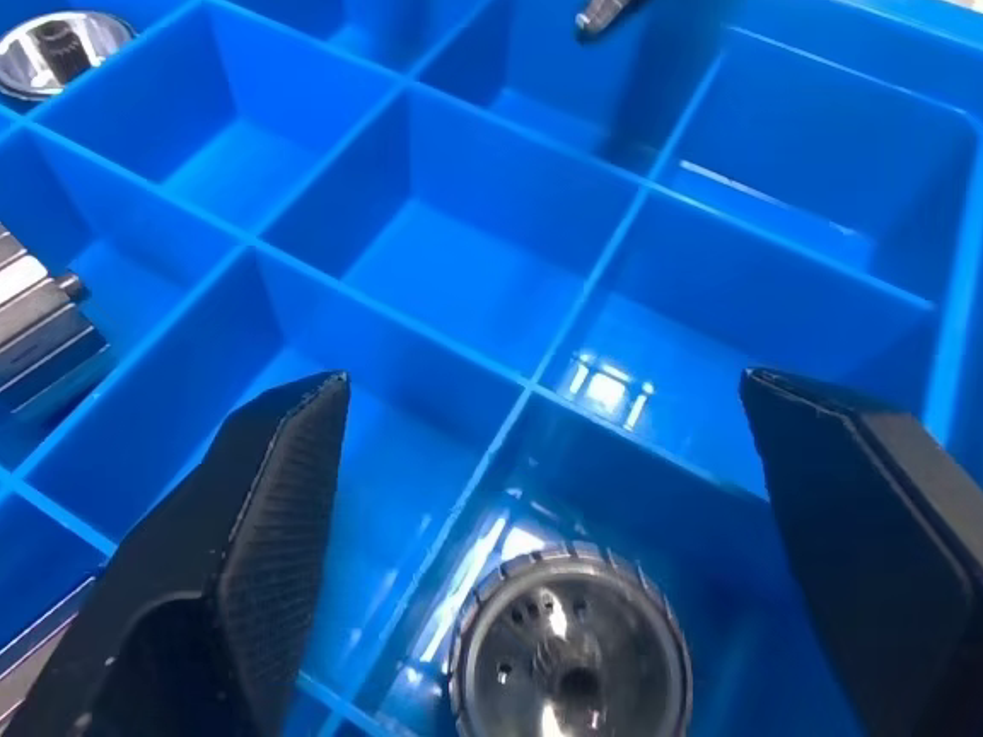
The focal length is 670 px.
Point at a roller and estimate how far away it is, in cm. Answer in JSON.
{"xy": [569, 654], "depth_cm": 10.0}
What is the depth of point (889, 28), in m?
0.133
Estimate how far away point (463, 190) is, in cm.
15.7
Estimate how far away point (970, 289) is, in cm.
11.0
